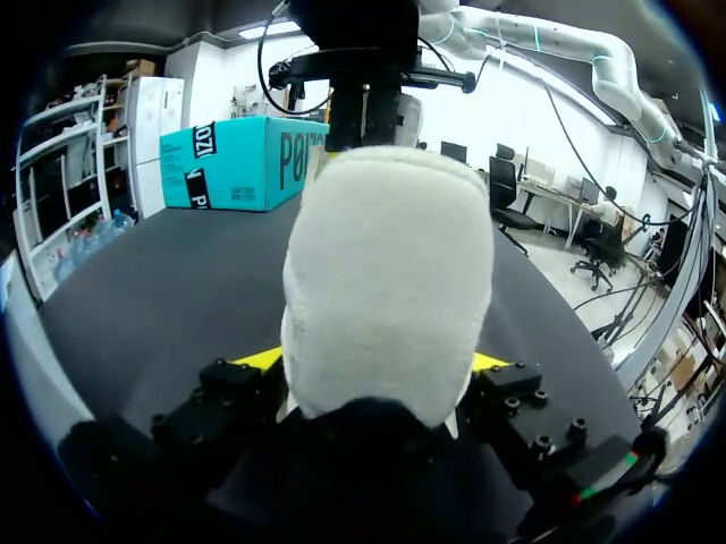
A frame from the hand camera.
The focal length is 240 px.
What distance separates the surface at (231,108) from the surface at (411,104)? about 3.828 m
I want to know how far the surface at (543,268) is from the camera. about 2.001 m
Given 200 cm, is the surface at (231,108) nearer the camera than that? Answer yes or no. no
